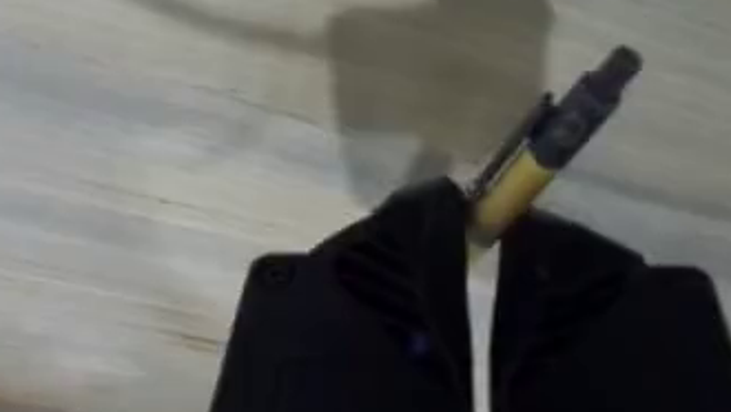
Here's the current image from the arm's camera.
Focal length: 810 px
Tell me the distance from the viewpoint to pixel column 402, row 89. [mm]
approx. 209 millimeters
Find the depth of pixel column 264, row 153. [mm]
approx. 228 millimeters
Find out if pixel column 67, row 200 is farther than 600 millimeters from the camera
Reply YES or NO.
NO
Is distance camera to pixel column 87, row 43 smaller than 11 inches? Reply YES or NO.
YES
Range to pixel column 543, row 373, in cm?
approx. 12.6 centimeters
